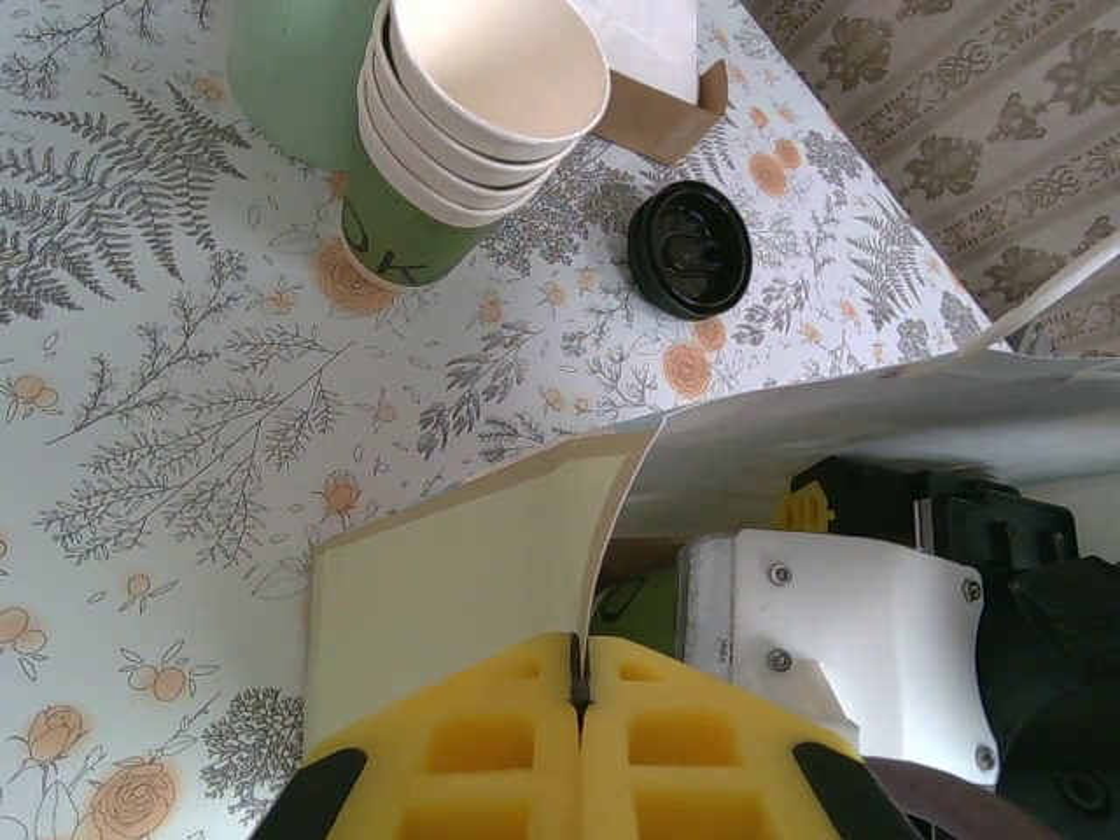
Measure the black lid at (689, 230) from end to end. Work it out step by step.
Actual span ≈ 9.2 cm
Opposite edges: (689, 182), (689, 319)
Apparent span = 319 − 182 = 137 px
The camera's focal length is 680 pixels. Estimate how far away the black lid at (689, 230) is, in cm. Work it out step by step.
Distance from the camera = focal length × actual span / apparent span = 680 × 9.2 / 137 = 45.7 cm
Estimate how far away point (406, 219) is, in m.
0.299
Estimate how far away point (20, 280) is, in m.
0.292
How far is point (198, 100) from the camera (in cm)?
35.1
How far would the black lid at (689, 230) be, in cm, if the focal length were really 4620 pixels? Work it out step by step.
Distance from the camera = focal length × actual span / apparent span = 4620 × 9.2 / 137 = 310.2 cm
